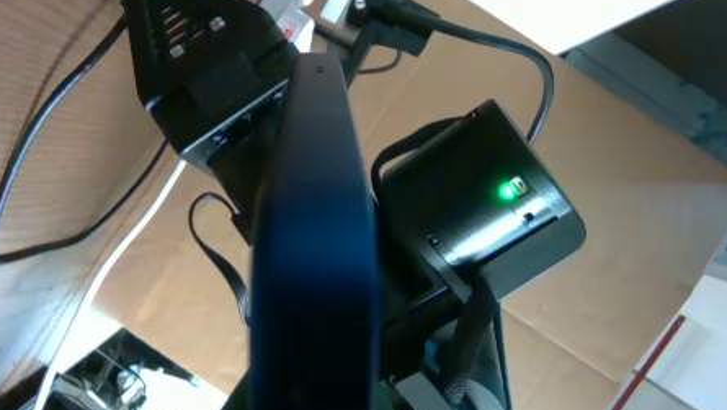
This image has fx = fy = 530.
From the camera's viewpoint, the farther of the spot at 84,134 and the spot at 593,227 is the spot at 593,227.
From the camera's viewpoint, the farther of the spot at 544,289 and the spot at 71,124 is the spot at 544,289.
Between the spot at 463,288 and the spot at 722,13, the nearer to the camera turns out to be the spot at 463,288.
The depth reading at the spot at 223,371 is 96.8 centimetres.
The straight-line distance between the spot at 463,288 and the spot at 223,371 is 84.4 centimetres.
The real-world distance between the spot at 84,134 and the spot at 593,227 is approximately 86.1 centimetres.
